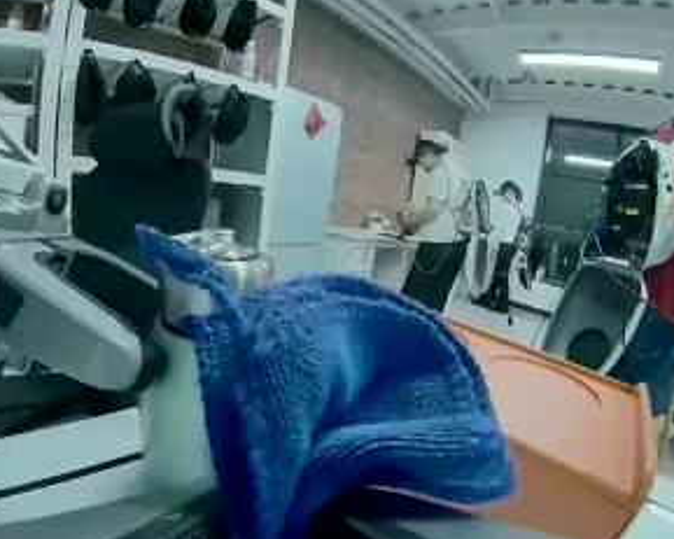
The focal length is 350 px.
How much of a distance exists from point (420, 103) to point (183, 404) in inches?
177.13

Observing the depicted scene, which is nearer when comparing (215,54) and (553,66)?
(215,54)

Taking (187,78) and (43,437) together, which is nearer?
(43,437)

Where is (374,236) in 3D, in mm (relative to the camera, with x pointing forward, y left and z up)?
(2788, -294, 257)

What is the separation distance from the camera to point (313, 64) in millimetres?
2749

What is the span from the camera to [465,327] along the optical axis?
1.040ft

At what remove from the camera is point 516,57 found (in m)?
3.650

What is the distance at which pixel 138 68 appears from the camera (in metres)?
1.118

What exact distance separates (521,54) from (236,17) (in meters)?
2.823

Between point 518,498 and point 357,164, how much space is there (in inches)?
134.77

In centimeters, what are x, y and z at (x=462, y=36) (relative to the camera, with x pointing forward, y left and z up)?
(342.9, -139.3, 248.5)

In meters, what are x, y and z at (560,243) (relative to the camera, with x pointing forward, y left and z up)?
(4.430, -2.982, 0.377)

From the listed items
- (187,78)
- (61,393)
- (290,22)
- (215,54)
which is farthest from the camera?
(215,54)

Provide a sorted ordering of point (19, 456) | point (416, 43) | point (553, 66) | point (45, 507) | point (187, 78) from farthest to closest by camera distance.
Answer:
point (553, 66)
point (416, 43)
point (187, 78)
point (19, 456)
point (45, 507)

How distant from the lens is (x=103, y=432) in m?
0.189

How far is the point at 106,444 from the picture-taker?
179mm

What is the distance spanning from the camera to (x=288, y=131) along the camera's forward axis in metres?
1.829

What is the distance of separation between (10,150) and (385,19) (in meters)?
3.406

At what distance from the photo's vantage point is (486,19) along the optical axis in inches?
112.72

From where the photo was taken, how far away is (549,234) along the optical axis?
14.760 feet

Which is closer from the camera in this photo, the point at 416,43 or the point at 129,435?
the point at 129,435

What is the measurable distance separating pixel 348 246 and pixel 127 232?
1.971 m

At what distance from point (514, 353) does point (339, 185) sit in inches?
121.78
